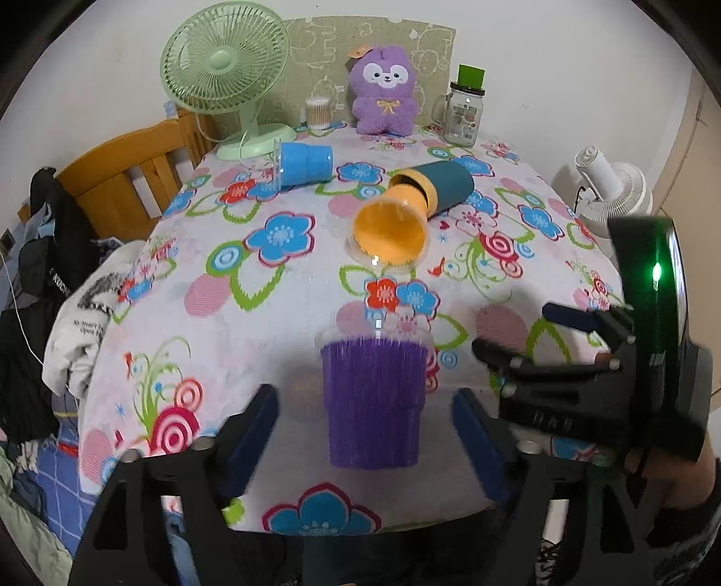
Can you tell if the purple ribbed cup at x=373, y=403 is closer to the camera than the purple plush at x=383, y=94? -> yes
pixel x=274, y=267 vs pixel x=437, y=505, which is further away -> pixel x=274, y=267
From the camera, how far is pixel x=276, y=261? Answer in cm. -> 27.7 cm
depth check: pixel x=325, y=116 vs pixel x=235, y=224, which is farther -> pixel x=325, y=116
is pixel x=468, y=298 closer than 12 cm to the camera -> no
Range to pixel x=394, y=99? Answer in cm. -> 42.8 cm
